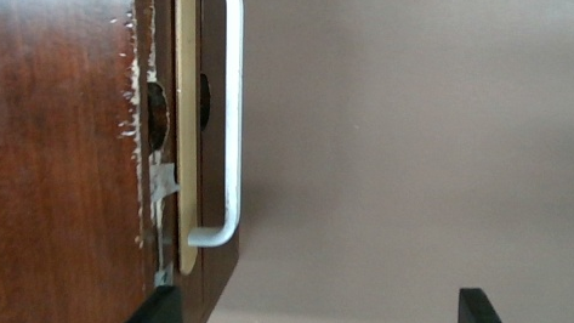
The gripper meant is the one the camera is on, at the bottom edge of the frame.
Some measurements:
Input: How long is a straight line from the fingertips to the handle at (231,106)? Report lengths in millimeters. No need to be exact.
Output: Roughly 154mm
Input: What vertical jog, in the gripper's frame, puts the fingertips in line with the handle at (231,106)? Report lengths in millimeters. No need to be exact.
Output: 70mm up
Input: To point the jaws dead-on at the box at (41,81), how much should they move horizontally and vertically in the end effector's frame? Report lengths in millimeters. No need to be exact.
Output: 134mm to the left; 83mm up
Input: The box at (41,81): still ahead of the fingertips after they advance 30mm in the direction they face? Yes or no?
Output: Yes
